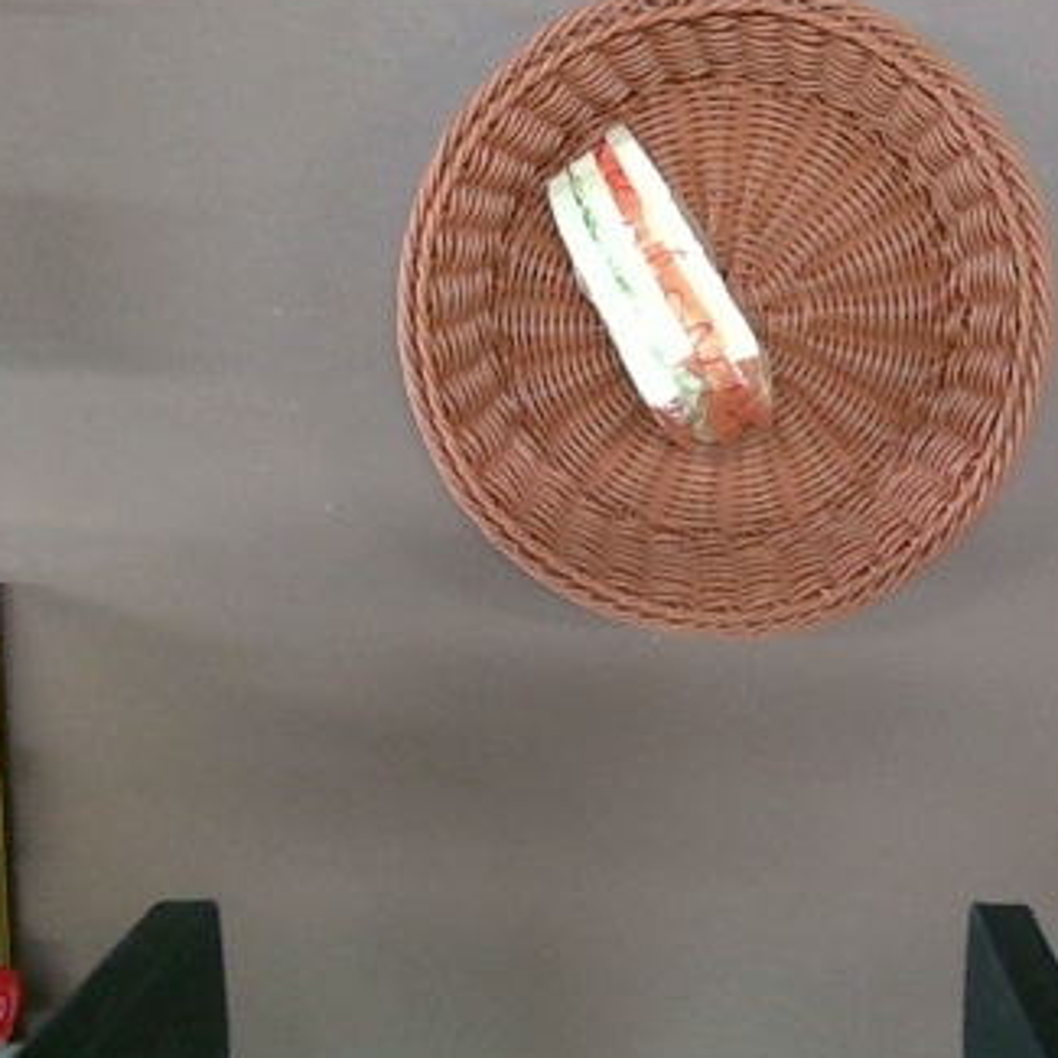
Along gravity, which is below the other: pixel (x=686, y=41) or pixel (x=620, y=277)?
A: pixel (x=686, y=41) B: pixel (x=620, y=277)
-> A
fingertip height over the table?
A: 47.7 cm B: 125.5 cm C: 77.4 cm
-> A
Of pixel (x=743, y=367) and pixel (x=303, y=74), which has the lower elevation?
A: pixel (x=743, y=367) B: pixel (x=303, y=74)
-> B
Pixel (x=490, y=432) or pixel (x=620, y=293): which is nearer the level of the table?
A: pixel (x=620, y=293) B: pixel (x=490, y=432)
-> B
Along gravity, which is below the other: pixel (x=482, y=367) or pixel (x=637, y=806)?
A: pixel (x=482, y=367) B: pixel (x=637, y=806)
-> B
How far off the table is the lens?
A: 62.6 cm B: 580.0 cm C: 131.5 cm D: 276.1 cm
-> A
